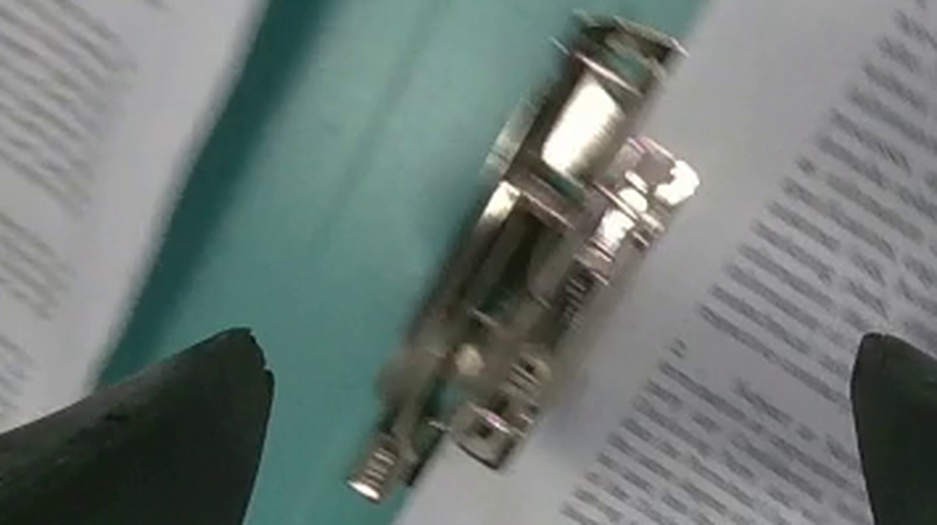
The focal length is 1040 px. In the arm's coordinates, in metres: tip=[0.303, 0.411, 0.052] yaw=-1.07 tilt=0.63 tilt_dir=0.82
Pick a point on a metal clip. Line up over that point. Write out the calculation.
Metal clip: at (587, 191)
Going straight down, the gripper lands at: (606, 288)
Error right in the image ≈ -0.003 m
Error up in the image ≈ 0.018 m
Image right, in the arm's axes = (cos(yaw), sin(yaw)) = (cos(-1.07), sin(-1.07)) = (0.480, -0.877)
Image up, in the arm's axes = (-sin(yaw), cos(yaw)) = (0.877, 0.480)
Move = error right · image right + error up · image up = -0.003 · (0.480, -0.877) + 0.018 · (0.877, 0.480) = (0.014, 0.011) m
Target = tip + move = (0.303, 0.411) + (0.014, 0.011) = (0.317, 0.422) m
Distance to move = √(0.014² + 0.011²) = 0.018 m
Already lined up (within 0.02 m)? 0.018 < 0.02, so yes
